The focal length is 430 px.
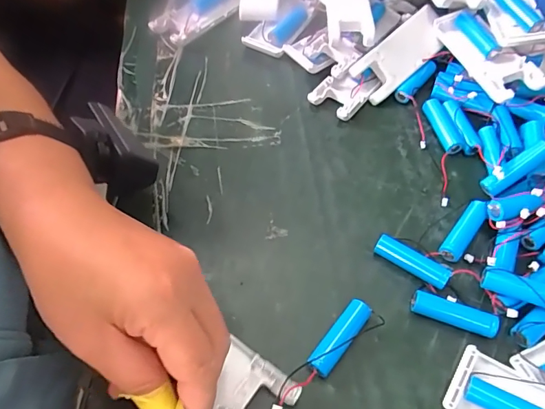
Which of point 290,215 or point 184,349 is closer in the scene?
point 184,349

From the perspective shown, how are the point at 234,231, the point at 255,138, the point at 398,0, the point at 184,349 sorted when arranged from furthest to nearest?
the point at 398,0, the point at 255,138, the point at 234,231, the point at 184,349

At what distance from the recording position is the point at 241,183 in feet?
1.092

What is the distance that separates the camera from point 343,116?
0.359 m

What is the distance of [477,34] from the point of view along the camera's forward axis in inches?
14.14

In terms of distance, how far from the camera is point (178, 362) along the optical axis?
195 millimetres

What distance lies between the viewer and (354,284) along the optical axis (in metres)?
0.292

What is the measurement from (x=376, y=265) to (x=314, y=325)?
6.1cm

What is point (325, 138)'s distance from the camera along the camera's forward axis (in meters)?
0.358

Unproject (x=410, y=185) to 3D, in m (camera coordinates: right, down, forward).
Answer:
(0.106, -0.015, 0.334)

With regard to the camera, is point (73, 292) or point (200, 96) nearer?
point (73, 292)

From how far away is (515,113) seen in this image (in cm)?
35.9

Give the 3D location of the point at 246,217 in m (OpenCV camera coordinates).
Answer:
(-0.019, 0.010, 0.316)

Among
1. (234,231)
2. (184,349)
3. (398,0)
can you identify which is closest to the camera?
(184,349)

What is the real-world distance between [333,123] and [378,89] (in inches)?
2.02

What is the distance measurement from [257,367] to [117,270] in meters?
0.110

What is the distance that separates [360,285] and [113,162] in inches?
7.09

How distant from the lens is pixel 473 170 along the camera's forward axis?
33.8 centimetres

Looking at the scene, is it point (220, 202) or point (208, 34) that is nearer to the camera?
point (220, 202)

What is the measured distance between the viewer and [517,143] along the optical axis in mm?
334

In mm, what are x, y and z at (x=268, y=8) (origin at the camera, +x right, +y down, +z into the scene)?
(-4, -191, 423)

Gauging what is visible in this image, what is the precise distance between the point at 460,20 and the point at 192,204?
277 mm

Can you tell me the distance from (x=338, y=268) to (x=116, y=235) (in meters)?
0.152
